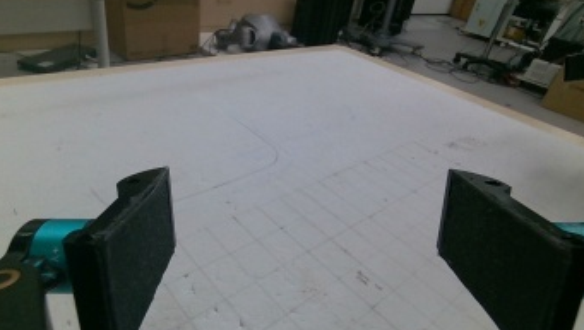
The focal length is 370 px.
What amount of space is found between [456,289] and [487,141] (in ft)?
0.808

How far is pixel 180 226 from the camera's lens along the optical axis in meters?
0.219

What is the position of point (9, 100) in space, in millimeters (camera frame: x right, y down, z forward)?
(-248, -57, 311)

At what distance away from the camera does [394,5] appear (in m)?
3.600

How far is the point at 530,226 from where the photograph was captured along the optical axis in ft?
0.234

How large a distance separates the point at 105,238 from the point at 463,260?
0.079 meters

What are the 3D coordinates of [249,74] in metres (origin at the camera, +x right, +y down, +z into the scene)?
(-0.054, -0.113, 0.466)

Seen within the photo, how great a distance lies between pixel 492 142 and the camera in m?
0.410

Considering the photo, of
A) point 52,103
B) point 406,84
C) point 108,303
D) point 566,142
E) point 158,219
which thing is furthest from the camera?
point 406,84

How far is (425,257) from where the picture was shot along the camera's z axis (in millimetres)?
235

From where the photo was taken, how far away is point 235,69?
0.474 metres

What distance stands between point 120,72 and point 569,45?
369.2 cm

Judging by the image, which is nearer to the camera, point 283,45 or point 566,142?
point 566,142

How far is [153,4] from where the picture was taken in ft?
7.212

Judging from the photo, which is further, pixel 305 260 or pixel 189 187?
pixel 189 187

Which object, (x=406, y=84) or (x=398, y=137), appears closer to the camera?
(x=398, y=137)

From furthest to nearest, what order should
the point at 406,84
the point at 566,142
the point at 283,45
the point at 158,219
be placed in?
1. the point at 283,45
2. the point at 406,84
3. the point at 566,142
4. the point at 158,219

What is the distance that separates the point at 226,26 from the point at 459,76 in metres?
1.981

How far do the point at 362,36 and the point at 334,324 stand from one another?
3.551 meters

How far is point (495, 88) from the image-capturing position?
3079 mm

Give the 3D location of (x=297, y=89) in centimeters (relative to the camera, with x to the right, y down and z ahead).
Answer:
(0.5, -9.0, 44.7)

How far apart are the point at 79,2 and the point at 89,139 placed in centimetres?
177.5

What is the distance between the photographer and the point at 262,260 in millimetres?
208
